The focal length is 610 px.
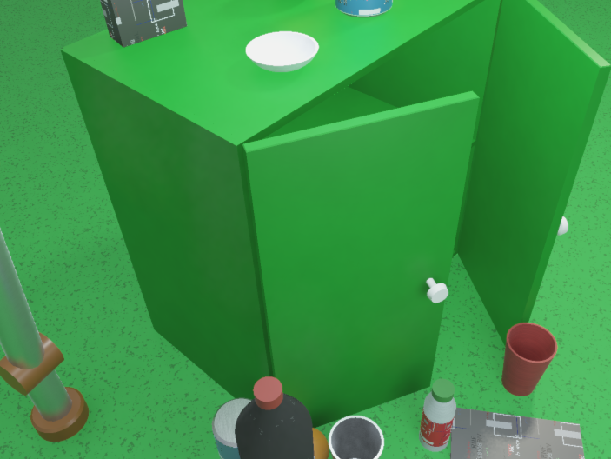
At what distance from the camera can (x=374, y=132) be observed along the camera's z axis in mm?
607

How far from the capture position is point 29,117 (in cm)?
163.5

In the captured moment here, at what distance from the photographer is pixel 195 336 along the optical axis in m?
0.966

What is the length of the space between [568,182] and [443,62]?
315 mm

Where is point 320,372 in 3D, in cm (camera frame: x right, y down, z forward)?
(2.1, 19.8, 85.3)

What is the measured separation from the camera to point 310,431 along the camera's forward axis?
0.692m

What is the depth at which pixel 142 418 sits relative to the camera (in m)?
0.976

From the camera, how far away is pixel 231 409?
0.857m

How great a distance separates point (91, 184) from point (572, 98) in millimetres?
1065

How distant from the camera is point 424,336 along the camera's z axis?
88.7 cm

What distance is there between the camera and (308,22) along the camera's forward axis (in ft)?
2.516

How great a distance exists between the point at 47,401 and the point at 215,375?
9.82 inches

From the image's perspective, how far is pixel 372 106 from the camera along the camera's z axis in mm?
1106

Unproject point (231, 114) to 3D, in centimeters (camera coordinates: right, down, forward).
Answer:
(-7.4, -11.6, 61.8)

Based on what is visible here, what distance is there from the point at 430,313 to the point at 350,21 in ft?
1.328

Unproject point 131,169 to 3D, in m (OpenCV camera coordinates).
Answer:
(-0.219, -0.076, 0.781)
